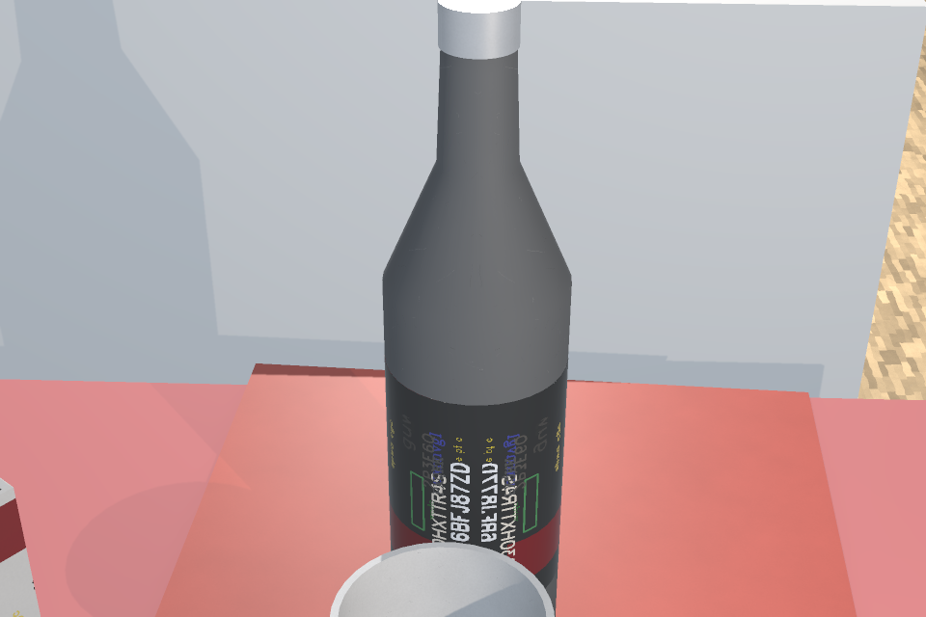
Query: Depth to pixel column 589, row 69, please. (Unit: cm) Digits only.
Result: 96.5
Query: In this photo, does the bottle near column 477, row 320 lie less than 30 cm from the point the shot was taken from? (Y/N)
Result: N
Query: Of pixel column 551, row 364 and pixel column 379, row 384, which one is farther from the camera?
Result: pixel column 379, row 384
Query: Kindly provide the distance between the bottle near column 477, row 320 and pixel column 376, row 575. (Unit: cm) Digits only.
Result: 10.5
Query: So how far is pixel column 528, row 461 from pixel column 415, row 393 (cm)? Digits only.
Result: 5.5
